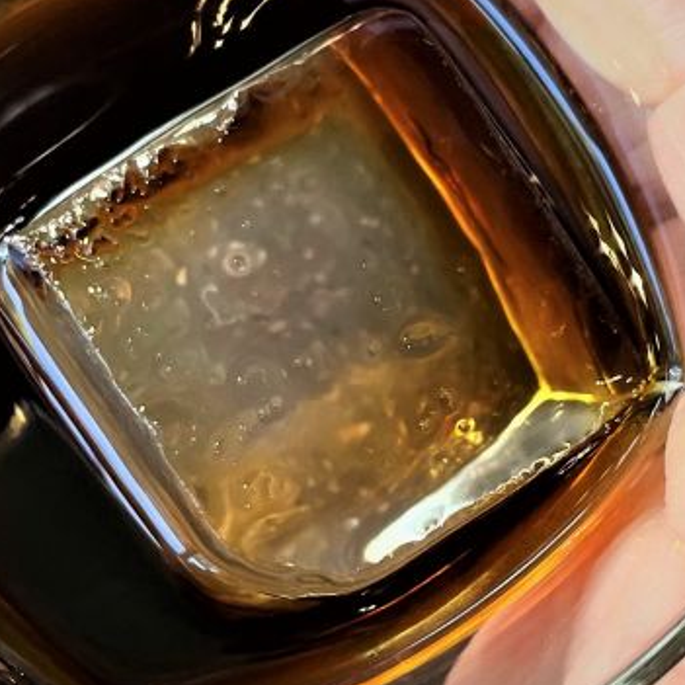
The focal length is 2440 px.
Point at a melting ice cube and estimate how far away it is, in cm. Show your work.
Location: (309, 317)
Edges: (45, 387), (572, 252)
Apparent size = √((572 - 45)² + (387 - 252)²) = 544 px
Real size ≈ 4.5 cm
Depth = focal length · real size / apparent size = 2440 · 4.5 / 544 = 20.2 cm
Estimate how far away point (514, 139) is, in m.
0.203
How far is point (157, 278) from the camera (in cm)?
19.9
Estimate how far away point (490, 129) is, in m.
0.204
